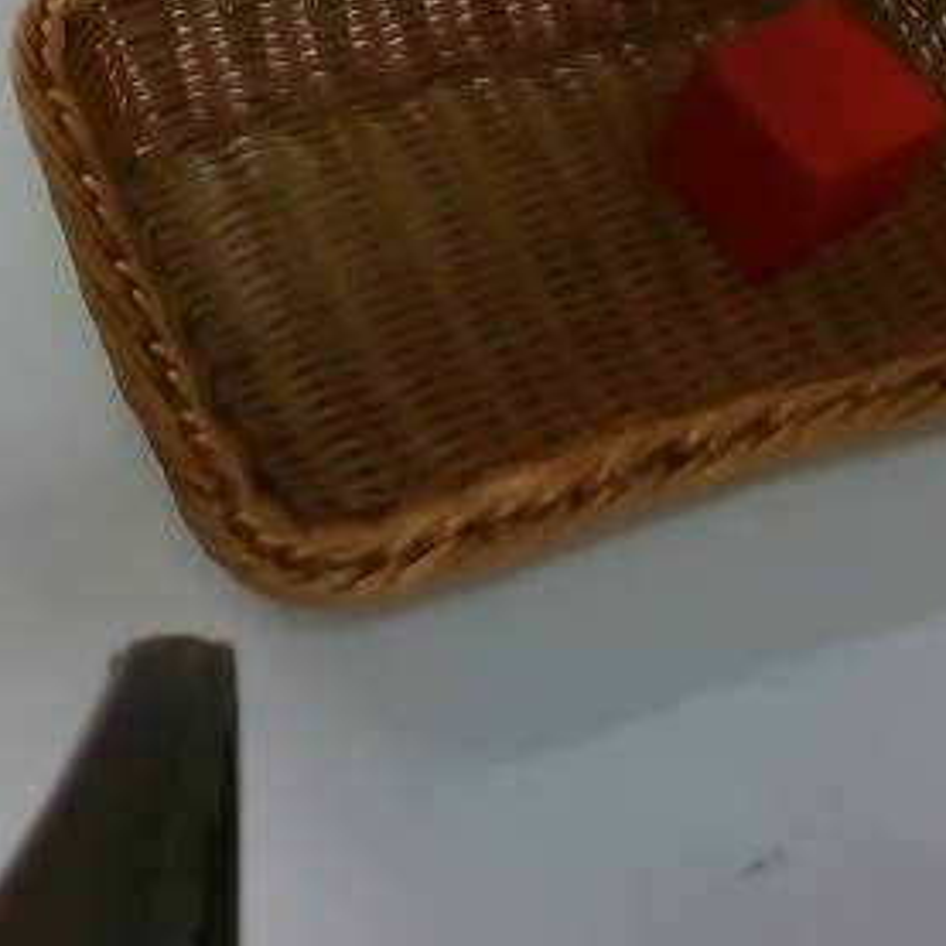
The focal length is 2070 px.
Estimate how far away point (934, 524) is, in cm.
56.4
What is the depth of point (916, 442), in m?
0.578
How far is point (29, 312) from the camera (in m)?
0.571
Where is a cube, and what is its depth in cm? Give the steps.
Position in the image: (800, 131)
Endpoints: (695, 217), (891, 46)
Span in the image = √((891 − 695)² + (217 − 46)²) = 260 px
Real span ≈ 6.9 cm
Depth = focal length × real span / span in the image = 2070 × 6.9 / 260 = 54.9 cm
